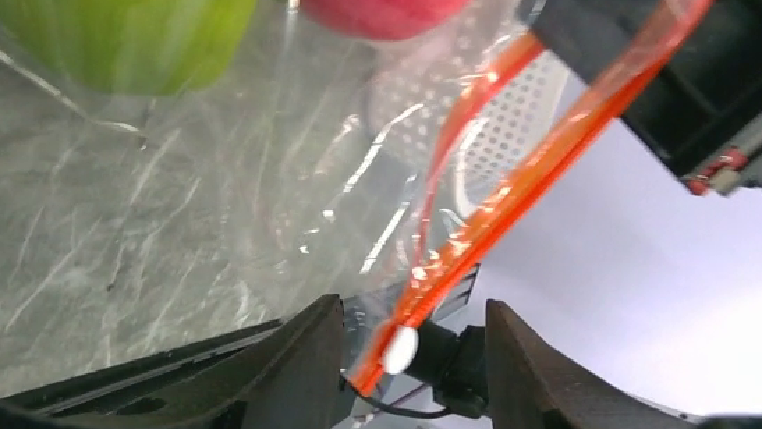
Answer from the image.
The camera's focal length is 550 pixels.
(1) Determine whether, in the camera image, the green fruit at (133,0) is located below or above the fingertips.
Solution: above
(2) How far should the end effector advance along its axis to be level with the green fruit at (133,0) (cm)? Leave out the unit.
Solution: 1.9
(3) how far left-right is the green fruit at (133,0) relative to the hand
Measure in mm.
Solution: left by 52
